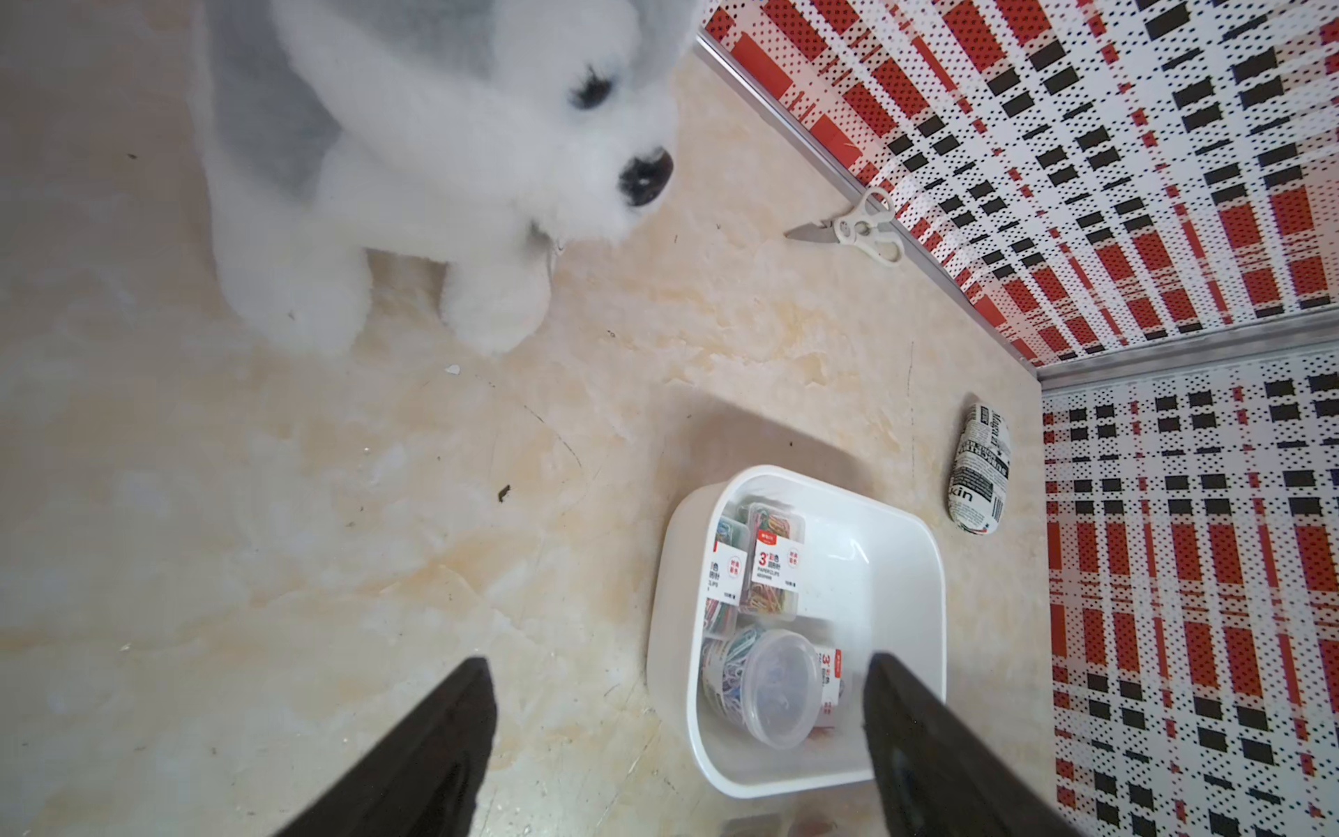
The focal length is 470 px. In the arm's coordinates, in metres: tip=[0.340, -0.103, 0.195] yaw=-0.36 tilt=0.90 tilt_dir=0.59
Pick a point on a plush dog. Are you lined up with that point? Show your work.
Plush dog: at (435, 182)
Going straight down, the gripper lands at: (466, 588)
Gap right in the picture ≈ -0.048 m
Gap up in the picture ≈ 0.113 m
Picture right, in the arm's axes = (cos(yaw), sin(yaw)) = (cos(-0.36), sin(-0.36)) = (0.936, -0.352)
Picture up, in the arm's axes = (-sin(yaw), cos(yaw)) = (0.352, 0.936)
Move = gap right × picture right + gap up × picture up = -0.048 × (0.936, -0.352) + 0.113 × (0.352, 0.936) = (-0.005, 0.123) m
New position = tip + move = (0.340, -0.103) + (-0.005, 0.123) = (0.335, 0.020) m
Length of the move = √((-0.005)² + 0.123²) = 0.123 m
Lined up (within 0.02 m)? 0.123 ≥ 0.02, so no
